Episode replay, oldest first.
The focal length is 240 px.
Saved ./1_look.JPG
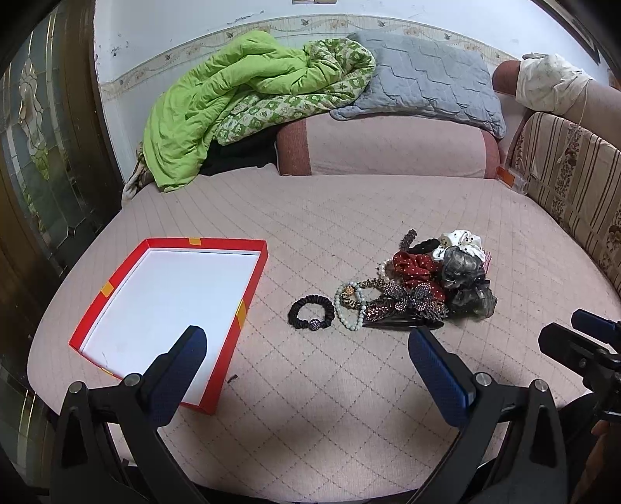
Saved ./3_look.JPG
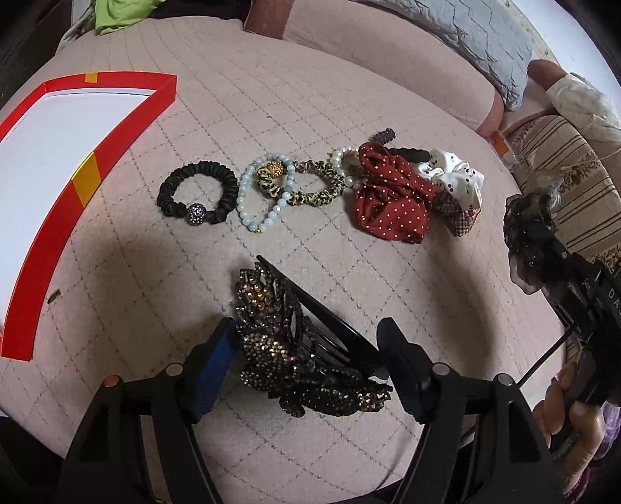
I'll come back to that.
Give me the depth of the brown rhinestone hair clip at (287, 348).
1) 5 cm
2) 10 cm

2

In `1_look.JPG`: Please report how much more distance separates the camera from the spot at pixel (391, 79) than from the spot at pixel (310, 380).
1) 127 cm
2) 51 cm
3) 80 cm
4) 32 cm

4

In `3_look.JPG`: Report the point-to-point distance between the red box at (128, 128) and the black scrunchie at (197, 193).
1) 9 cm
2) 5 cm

1

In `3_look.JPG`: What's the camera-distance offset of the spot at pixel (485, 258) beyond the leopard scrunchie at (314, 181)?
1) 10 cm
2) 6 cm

2

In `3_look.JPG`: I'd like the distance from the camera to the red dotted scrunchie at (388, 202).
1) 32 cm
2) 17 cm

2

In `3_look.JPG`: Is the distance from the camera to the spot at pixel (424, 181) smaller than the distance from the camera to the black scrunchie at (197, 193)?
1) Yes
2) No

2

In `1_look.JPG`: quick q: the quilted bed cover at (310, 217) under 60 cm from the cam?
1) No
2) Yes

2

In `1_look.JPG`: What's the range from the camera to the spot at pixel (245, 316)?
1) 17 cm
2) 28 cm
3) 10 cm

2

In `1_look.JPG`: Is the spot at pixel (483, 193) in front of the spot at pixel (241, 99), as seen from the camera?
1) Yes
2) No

1

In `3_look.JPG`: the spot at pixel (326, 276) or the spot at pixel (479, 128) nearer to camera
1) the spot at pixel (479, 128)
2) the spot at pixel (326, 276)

2

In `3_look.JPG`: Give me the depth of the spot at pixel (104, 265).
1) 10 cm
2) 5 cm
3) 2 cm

1

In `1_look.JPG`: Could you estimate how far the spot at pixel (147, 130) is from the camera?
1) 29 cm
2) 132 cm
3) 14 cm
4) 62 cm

4

